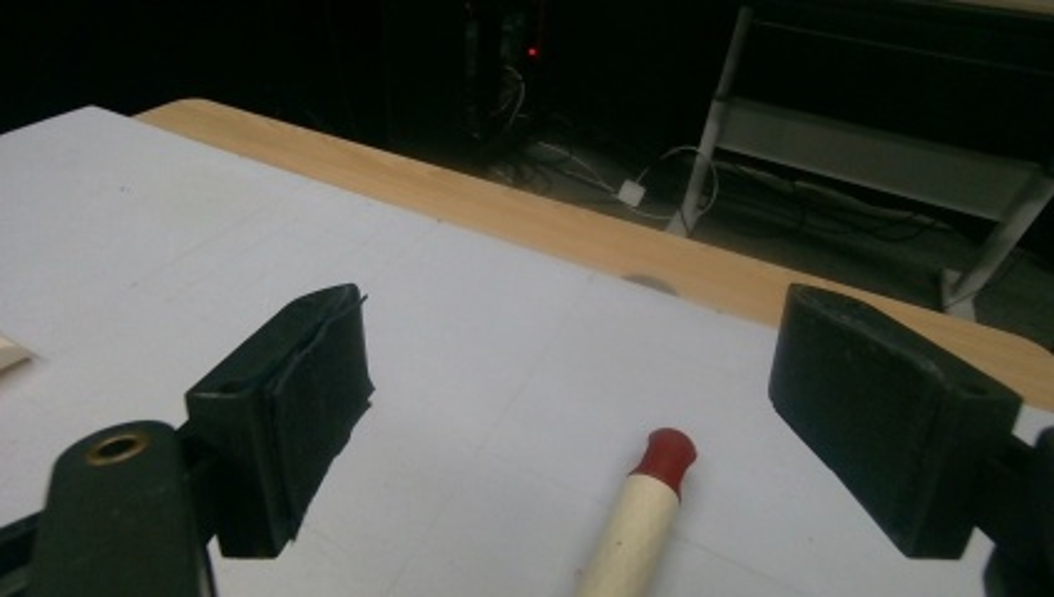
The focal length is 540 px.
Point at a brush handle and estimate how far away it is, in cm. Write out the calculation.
Pixel: (605, 573)
Edge pixels: (614, 507), (666, 529)
Span in pixels = sqrt((666 - 614)^2 + (529 - 507)^2) = 56 px
Actual span ≈ 2.1 cm
Distance from the camera = focal length * actual span / span in pixels = 540 * 2.1 / 56 = 20.2 cm
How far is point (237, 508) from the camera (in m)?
0.065
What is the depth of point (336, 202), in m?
0.401
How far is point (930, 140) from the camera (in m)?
1.296
